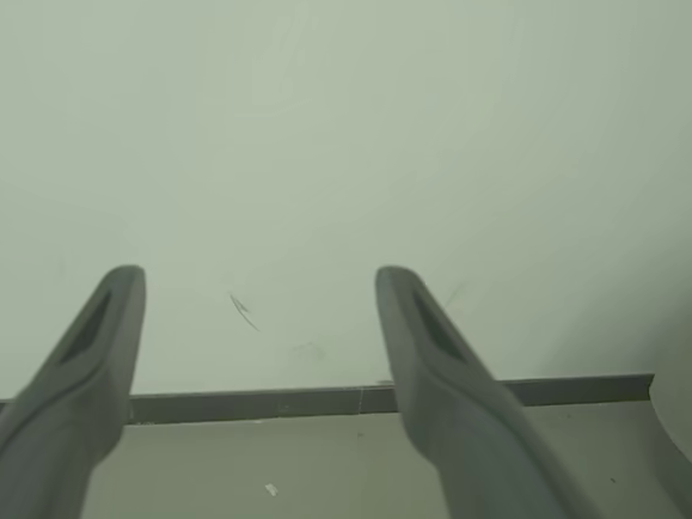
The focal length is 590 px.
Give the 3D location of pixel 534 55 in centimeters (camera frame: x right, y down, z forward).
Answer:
(18.0, -19.5, 56.7)

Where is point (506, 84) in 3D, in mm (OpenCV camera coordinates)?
(155, -170, 578)

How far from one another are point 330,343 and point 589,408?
368 mm

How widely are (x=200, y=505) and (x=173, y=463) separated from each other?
64 mm

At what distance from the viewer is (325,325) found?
2.308 feet

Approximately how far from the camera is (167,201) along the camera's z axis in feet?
1.91

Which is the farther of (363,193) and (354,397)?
(354,397)

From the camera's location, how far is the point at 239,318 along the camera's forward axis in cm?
67.6

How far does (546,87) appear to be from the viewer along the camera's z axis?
588 millimetres

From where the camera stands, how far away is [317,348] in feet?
2.36

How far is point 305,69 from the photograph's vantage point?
535 millimetres

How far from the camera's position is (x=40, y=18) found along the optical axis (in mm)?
464

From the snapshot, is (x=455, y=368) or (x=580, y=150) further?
(x=580, y=150)

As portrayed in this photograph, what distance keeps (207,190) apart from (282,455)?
1.104ft

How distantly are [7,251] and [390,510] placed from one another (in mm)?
496

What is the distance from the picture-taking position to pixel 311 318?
694 mm

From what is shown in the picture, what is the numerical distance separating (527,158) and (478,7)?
6.68 inches

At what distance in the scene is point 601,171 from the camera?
65.1cm

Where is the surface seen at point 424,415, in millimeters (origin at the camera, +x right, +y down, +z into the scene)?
(12, 24, 95)

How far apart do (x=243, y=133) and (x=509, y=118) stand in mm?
267

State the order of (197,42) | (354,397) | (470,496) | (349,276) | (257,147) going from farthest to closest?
1. (354,397)
2. (349,276)
3. (257,147)
4. (197,42)
5. (470,496)

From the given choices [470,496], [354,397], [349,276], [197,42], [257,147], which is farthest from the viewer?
[354,397]
